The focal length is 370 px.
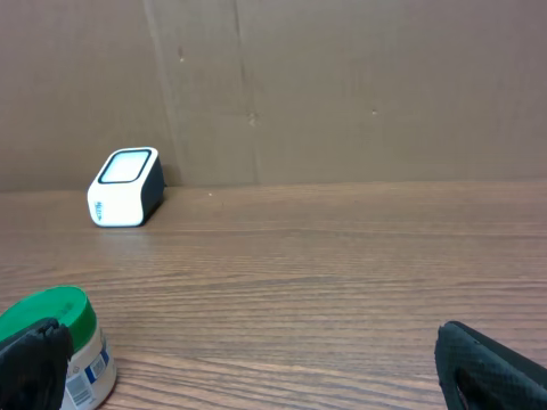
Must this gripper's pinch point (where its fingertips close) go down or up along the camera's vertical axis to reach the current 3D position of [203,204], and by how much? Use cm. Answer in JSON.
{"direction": "up", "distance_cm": 3.5}

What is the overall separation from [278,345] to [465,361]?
26.1 centimetres

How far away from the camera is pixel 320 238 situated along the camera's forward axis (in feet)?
1.567

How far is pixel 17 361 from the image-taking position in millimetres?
73

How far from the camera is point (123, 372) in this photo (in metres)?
0.313

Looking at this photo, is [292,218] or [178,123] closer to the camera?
[292,218]

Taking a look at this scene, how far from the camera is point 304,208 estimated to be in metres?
0.555

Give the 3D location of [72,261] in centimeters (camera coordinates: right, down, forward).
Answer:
(-27.1, 7.6, 48.5)

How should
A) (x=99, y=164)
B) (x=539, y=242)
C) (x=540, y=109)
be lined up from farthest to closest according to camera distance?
(x=99, y=164) → (x=540, y=109) → (x=539, y=242)

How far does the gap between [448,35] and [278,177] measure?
0.324 meters

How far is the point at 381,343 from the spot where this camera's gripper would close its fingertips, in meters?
0.256

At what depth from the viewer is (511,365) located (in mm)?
71

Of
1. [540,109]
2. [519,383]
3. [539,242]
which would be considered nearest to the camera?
[519,383]

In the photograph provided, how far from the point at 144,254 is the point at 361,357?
30.8 cm

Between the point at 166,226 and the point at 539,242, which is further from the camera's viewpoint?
the point at 166,226

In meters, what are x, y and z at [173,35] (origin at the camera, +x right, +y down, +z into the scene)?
(-0.156, -0.265, 0.569)

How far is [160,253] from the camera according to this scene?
484mm

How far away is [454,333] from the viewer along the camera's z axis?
0.089m

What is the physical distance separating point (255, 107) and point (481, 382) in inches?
22.06

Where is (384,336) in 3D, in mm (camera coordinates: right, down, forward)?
(96, 114, 324)

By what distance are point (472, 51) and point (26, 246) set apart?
2.290 feet

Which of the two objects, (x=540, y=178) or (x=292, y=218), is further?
(x=540, y=178)

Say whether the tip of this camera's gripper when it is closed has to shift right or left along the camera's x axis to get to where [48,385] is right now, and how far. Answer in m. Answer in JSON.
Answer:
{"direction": "left", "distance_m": 0.049}

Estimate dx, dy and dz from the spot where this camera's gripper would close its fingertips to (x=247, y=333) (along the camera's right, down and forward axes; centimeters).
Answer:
(-2.0, 8.4, 24.7)

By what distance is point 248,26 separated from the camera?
0.544 m

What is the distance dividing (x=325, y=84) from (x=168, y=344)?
0.424 m

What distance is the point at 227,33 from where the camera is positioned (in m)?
0.554
